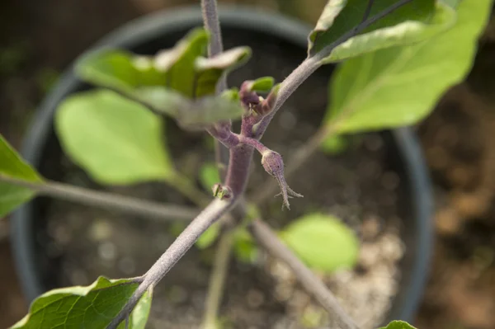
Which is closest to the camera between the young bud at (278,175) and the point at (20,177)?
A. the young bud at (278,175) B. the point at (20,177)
A

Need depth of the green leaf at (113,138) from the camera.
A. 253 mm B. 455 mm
B

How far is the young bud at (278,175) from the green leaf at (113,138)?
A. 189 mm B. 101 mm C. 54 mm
A

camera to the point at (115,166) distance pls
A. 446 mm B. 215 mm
A

